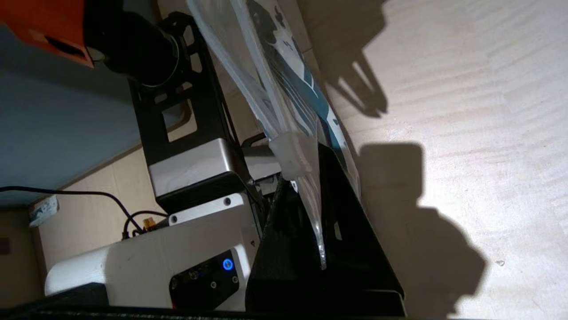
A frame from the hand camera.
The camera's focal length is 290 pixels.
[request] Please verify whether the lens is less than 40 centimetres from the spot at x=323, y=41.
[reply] Yes
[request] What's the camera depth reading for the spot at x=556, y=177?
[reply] 20.8 centimetres
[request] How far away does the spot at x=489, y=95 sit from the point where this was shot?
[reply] 22.6 centimetres
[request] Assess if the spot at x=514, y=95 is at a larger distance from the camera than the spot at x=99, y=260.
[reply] Yes
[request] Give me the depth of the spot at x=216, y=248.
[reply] 31.8 centimetres
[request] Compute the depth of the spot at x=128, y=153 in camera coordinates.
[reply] 152.3 centimetres
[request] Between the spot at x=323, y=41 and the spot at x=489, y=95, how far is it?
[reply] 15.3 centimetres
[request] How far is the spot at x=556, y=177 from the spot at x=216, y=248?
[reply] 31.1 centimetres
